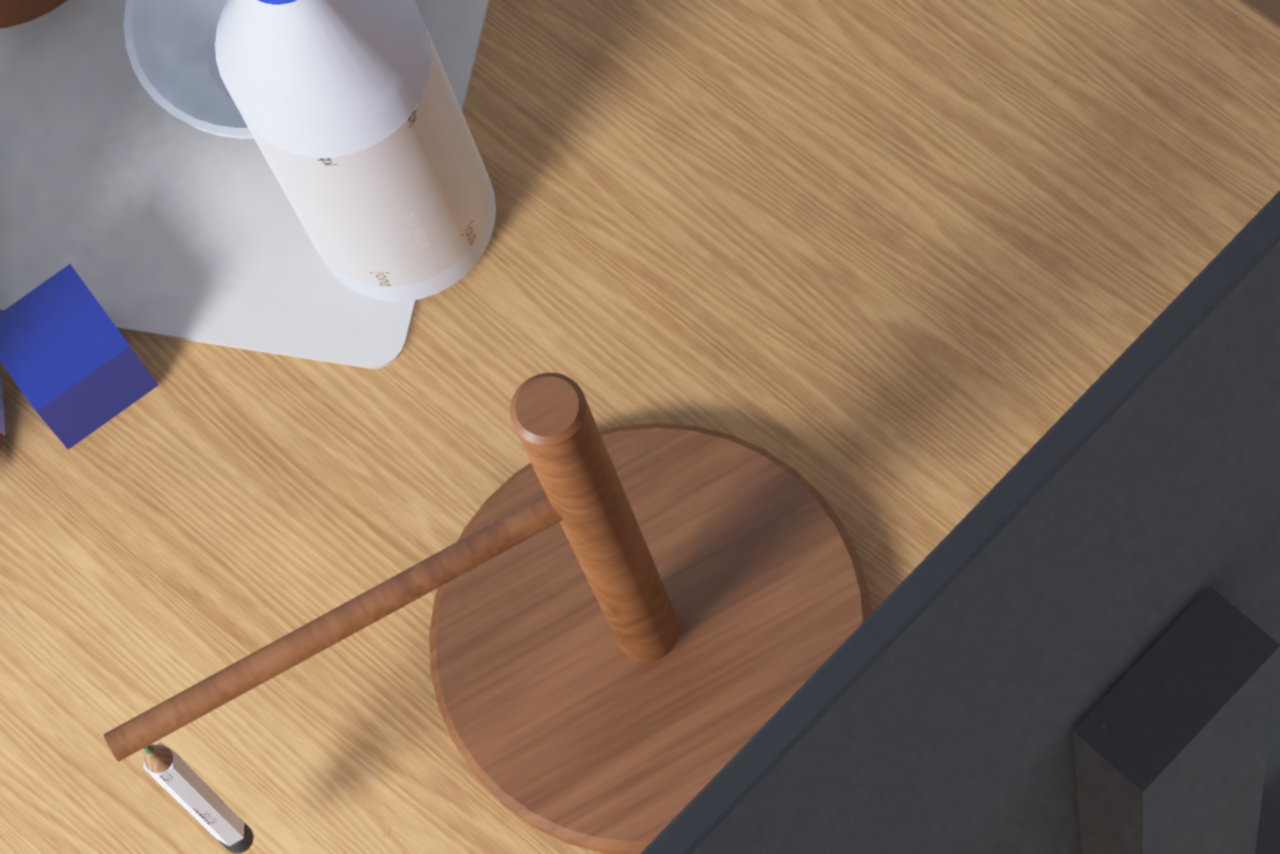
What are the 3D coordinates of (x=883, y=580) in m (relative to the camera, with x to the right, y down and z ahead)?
(0.087, 0.055, 1.284)

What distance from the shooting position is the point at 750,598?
4.179 feet

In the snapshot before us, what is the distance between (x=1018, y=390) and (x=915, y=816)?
0.421 m

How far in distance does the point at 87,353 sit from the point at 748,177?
0.826ft

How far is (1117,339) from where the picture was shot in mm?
1304

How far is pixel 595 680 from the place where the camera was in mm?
1271

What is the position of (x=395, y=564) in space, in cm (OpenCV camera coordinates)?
(-8.9, 5.0, 131.1)

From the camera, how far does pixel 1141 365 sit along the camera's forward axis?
78.5 cm

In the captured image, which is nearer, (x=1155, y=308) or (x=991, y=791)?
(x=991, y=791)

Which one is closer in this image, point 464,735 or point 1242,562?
point 1242,562

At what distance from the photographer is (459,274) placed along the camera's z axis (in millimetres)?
1339

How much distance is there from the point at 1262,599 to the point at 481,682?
1.068ft

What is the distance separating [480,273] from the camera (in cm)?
134.5

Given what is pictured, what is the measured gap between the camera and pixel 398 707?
1.292 metres

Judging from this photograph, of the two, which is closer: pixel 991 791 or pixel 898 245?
pixel 991 791

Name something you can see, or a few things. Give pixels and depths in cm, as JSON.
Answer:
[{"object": "block", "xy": [70, 358], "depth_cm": 130.7}]

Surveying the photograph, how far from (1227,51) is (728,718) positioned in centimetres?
31.4

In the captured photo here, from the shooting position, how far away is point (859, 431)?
1.305 meters
